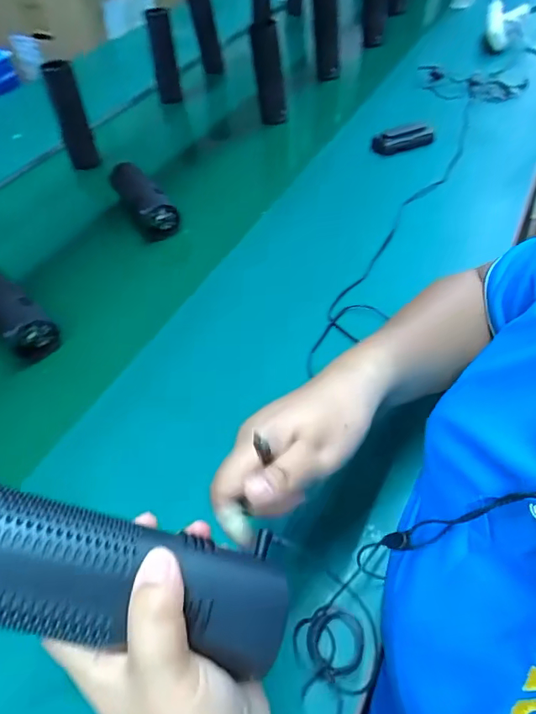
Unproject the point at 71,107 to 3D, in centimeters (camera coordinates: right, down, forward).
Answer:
(-34.5, -43.9, 83.1)

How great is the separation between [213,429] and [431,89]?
814mm

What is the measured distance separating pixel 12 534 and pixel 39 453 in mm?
461

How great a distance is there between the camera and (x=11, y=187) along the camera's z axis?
858 millimetres

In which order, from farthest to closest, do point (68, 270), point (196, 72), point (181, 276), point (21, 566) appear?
1. point (196, 72)
2. point (181, 276)
3. point (68, 270)
4. point (21, 566)

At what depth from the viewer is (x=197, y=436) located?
0.627 metres

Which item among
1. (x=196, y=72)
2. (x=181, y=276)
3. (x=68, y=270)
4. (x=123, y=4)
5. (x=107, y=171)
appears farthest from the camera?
(x=123, y=4)

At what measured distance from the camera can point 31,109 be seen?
0.998 metres

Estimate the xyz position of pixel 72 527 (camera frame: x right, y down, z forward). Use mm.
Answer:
(-85, 75, 206)

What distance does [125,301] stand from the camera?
711 millimetres

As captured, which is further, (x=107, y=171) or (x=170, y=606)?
(x=107, y=171)

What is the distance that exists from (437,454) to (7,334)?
18.79 inches

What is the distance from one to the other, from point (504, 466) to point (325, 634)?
0.195m

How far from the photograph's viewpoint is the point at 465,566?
0.842 feet

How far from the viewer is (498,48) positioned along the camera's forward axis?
1037mm

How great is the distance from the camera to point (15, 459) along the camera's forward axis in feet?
1.924

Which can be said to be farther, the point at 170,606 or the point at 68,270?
the point at 68,270

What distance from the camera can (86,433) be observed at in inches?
22.52

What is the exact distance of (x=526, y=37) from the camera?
3.369 feet

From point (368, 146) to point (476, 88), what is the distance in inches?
12.55

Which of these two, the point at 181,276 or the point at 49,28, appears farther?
the point at 49,28

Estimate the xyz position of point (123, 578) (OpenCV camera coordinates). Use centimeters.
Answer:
(-6.2, 9.5, 20.3)

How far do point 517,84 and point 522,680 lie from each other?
3.516 ft
